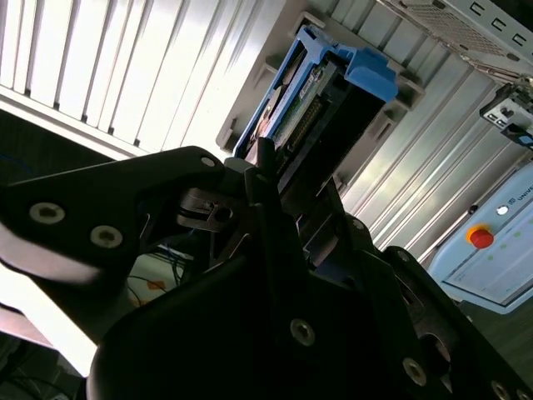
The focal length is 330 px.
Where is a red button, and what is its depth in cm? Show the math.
Position in the image: (481, 237)
Edge pixels: (474, 231), (489, 246)
Apparent size = √((489 - 474)² + (246 - 231)²) = 21 px
Physical size ≈ 3.1 cm
Depth = focal length · physical size / apparent size = 330 · 3.1 / 21 = 48.7 cm
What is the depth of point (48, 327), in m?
0.070
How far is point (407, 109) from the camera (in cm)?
40.8
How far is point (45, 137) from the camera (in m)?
1.353
